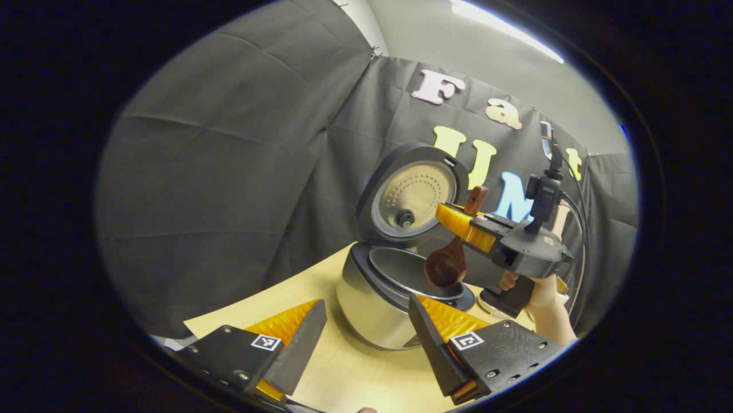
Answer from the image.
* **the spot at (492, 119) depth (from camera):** 739 millimeters
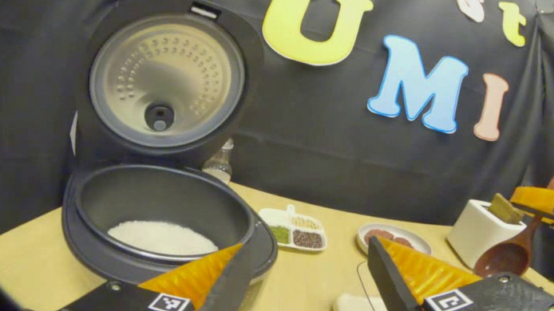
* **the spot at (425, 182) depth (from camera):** 844 millimeters
